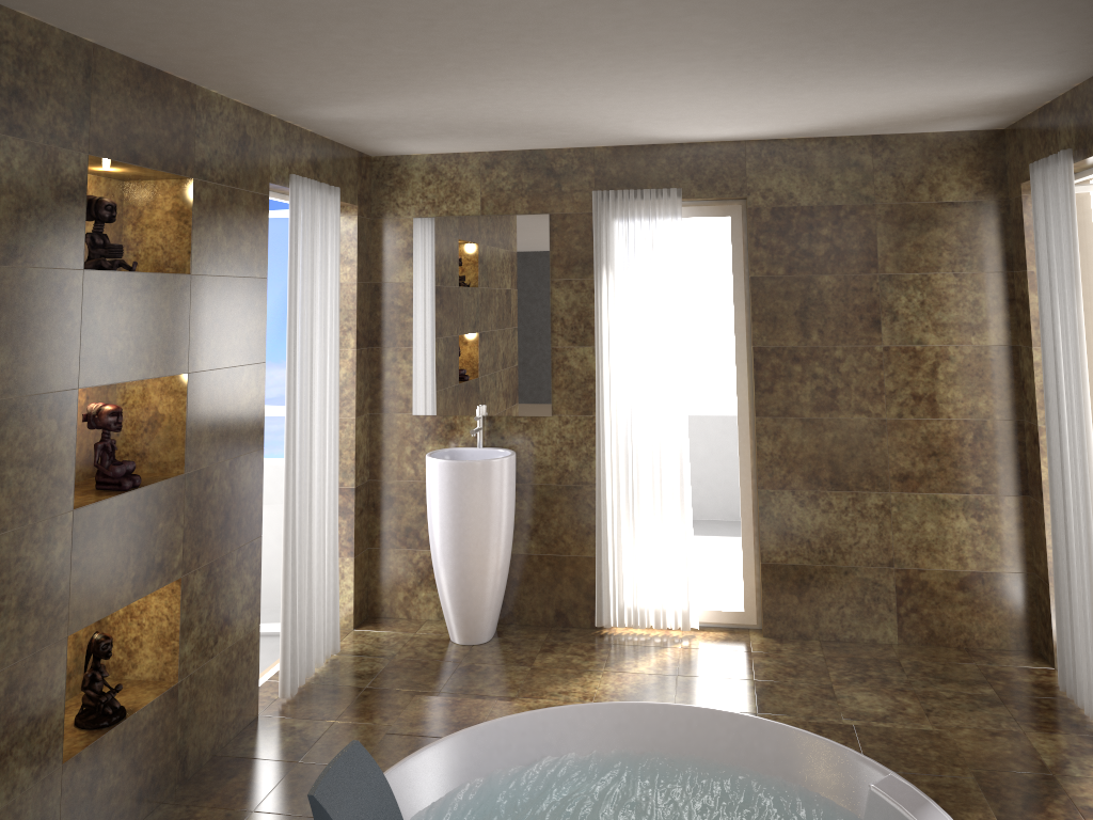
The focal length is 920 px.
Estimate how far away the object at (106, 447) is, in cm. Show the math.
Edges: (103, 402), (120, 491)
True size ~ 29.9 cm
Size in the image = sqrt((120 - 103)**2 + (491 - 402)**2) = 91 px
Depth = focal length * true size / size in the image = 920 * 29.9 / 91 = 302.3 cm
